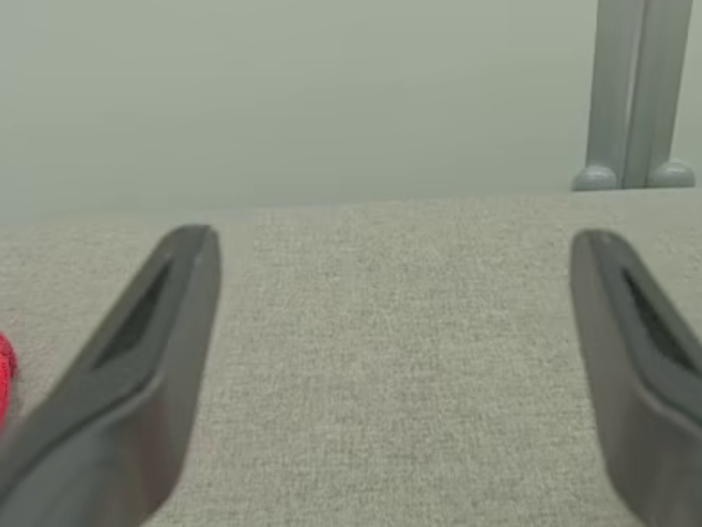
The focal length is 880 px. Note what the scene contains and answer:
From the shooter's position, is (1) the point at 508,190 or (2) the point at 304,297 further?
(1) the point at 508,190

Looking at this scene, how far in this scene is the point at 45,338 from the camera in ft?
1.20

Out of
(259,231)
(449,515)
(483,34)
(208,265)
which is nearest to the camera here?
(208,265)

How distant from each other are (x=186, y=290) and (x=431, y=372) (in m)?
0.24

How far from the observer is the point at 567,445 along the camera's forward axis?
289 mm

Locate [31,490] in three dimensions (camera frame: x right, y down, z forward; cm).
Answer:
(-2.5, 1.8, 6.9)

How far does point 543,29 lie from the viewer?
27.48 inches

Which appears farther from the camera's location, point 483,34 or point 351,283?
point 483,34

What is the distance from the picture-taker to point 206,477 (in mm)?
289

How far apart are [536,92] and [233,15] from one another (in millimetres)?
261

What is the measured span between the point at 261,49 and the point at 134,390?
25.95 inches

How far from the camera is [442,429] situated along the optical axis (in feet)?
0.99

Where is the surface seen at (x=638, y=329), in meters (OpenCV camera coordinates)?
(0.030, 0.007, 0.092)

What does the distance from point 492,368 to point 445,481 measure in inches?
2.31

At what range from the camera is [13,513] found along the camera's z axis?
2.64 inches

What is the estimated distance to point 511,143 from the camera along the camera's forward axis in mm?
751

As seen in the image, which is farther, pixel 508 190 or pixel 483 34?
pixel 508 190

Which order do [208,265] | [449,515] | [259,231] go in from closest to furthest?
1. [208,265]
2. [449,515]
3. [259,231]

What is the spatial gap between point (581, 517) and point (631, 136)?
547 millimetres

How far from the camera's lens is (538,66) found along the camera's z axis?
28.13 inches

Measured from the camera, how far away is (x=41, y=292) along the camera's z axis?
0.40 meters

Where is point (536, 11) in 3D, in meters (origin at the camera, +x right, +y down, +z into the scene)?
(0.150, -0.204, 0.690)

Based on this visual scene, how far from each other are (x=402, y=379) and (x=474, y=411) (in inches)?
1.22
